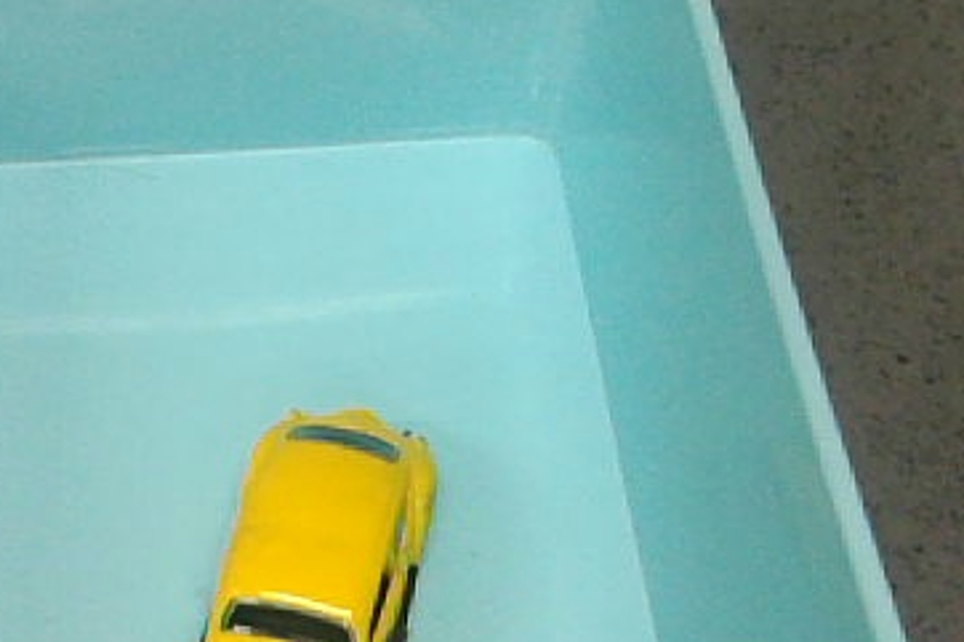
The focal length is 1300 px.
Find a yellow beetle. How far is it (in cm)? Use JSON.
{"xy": [334, 520], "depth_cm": 28.1}
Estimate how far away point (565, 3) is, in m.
0.348
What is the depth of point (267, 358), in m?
0.359
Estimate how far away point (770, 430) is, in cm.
24.2
